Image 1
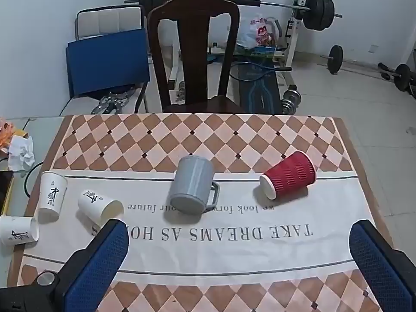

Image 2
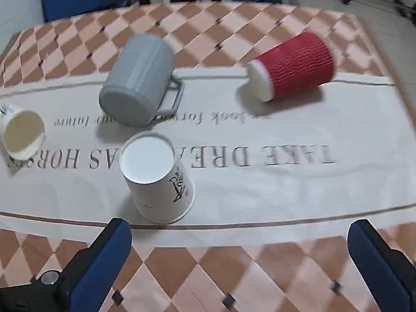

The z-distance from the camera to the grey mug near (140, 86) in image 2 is 0.29 m.
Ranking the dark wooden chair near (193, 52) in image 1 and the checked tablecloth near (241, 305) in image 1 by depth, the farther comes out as the dark wooden chair.
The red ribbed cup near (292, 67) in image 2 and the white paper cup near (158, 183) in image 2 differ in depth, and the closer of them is the white paper cup.
